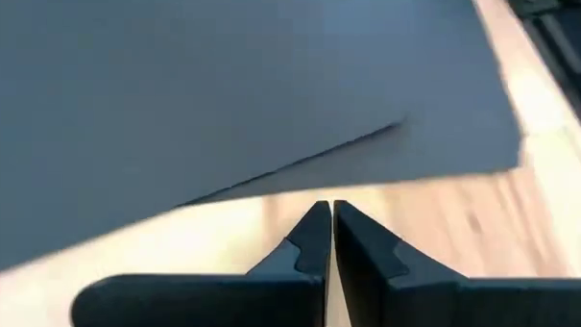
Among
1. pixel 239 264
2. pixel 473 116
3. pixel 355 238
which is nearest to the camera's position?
pixel 355 238

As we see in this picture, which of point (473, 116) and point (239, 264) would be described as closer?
point (239, 264)

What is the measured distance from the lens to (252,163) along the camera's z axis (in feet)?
0.41

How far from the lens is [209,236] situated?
11.6 centimetres

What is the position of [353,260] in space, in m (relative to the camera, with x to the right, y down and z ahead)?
(0.014, 0.022, 0.069)

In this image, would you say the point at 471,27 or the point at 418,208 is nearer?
the point at 418,208

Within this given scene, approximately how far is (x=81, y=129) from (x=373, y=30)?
137 millimetres

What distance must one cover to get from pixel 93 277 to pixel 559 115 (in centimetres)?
20.5

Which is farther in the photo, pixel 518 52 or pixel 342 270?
pixel 518 52

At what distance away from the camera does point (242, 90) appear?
13.6 cm

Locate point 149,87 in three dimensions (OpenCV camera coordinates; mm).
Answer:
(-61, -33, 135)

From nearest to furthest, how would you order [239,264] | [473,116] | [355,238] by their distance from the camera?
[355,238], [239,264], [473,116]

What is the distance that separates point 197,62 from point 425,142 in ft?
0.35

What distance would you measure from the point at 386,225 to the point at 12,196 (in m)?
0.14

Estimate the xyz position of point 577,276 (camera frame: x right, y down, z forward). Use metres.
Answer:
(0.111, 0.044, 0.118)

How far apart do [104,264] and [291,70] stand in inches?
4.21

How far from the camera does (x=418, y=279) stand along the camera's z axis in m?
0.06

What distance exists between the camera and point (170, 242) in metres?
0.12

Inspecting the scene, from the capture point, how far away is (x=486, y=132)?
0.445ft

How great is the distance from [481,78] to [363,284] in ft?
0.42

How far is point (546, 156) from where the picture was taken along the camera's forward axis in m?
0.13

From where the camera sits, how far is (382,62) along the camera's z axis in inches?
5.69

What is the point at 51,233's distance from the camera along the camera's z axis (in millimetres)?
113
